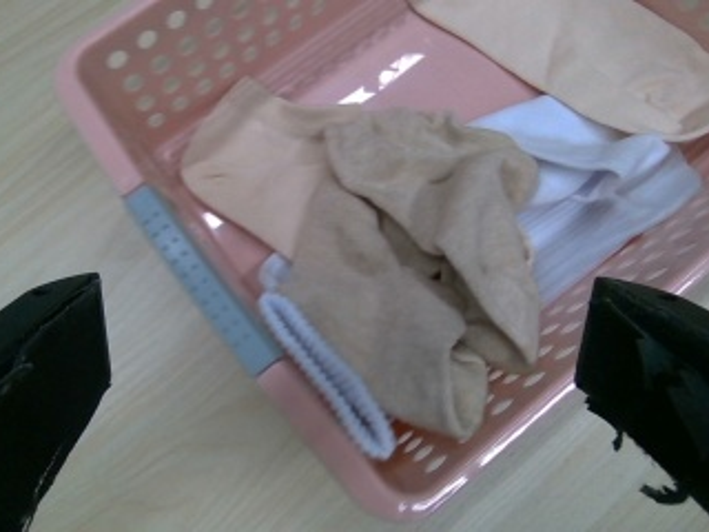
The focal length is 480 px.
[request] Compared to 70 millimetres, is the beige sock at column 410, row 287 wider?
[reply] Yes.
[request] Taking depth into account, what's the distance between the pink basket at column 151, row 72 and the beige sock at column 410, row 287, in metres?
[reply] About 0.150 metres, straight-line.
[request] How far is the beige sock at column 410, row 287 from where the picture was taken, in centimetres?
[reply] It's about 19.0 centimetres away.
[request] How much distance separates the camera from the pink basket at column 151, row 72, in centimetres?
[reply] The depth is 21.8 centimetres.
